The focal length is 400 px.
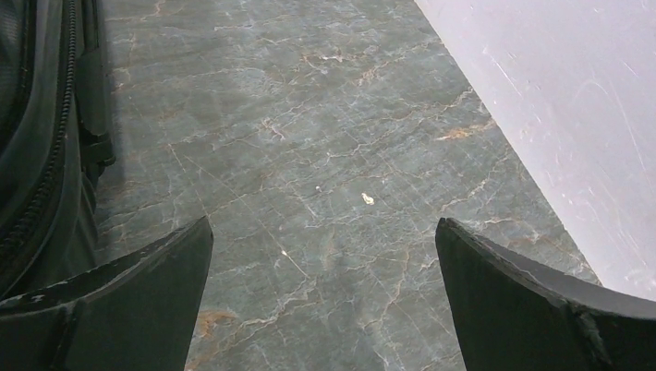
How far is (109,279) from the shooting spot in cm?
8.8

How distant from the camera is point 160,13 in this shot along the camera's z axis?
1.117ft

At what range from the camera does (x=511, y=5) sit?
37.0 centimetres

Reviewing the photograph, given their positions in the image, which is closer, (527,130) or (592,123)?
(592,123)

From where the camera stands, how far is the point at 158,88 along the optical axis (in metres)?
0.289

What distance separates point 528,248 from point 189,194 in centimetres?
23.2

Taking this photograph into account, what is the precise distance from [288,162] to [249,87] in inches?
3.09

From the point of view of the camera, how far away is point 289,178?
0.268 meters

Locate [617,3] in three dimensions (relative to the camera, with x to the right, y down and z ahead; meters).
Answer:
(0.209, -0.132, 0.284)

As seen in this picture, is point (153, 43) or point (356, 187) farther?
point (153, 43)

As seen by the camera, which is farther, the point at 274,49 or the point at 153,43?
the point at 274,49

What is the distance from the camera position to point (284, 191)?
261mm

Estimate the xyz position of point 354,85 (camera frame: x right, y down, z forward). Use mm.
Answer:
(23, -86, 342)

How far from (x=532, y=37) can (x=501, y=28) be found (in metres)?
0.039

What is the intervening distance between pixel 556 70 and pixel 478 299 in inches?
11.85

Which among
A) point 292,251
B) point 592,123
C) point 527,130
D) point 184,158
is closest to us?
point 292,251

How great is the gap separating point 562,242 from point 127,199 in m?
0.296

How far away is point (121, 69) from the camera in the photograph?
0.291 m

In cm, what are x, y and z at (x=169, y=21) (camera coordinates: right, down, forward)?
(-13.5, -14.0, 33.7)

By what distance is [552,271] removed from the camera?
0.095 meters

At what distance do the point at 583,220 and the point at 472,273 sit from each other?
0.874ft

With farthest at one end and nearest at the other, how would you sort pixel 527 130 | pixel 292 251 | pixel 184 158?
1. pixel 527 130
2. pixel 184 158
3. pixel 292 251

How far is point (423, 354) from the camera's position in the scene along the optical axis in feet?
0.719
